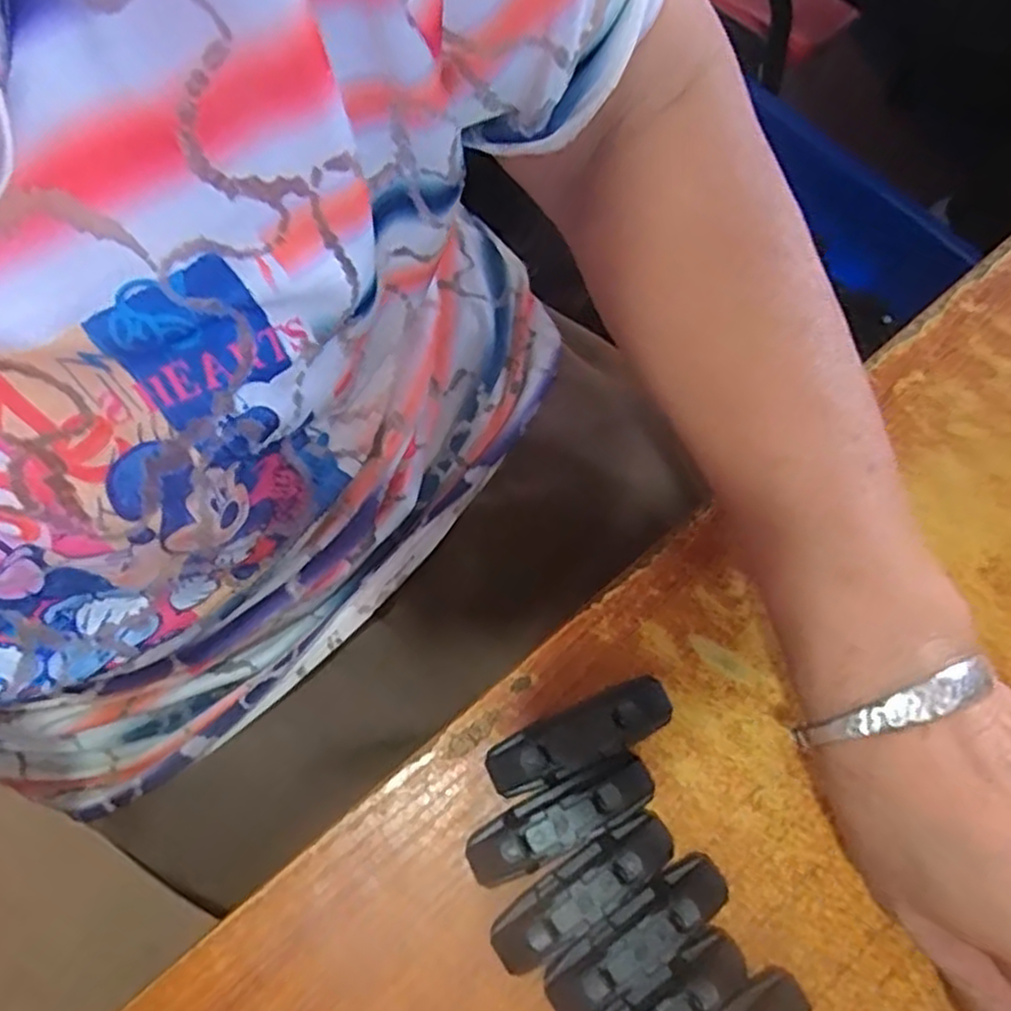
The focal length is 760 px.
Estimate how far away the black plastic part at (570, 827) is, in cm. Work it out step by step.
Endpoints: (469, 866), (647, 769)
True size ~ 7.5 cm
Size in the image = sqrt((647 - 469)**2 + (866 - 769)**2) = 203 px
Distance from the camera = focal length * true size / size in the image = 760 * 7.5 / 203 = 28.1 cm
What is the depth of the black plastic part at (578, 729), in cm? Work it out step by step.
Endpoints: (489, 777), (667, 694)
True size ~ 7.4 cm
Size in the image = sqrt((667 - 489)**2 + (777 - 694)**2) = 196 px
Distance from the camera = focal length * true size / size in the image = 760 * 7.4 / 196 = 28.7 cm
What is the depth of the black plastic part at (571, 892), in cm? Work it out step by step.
Endpoints: (497, 955), (666, 827)
True size ~ 7.7 cm
Size in the image = sqrt((666 - 497)**2 + (955 - 827)**2) = 212 px
Distance from the camera = focal length * true size / size in the image = 760 * 7.7 / 212 = 27.6 cm
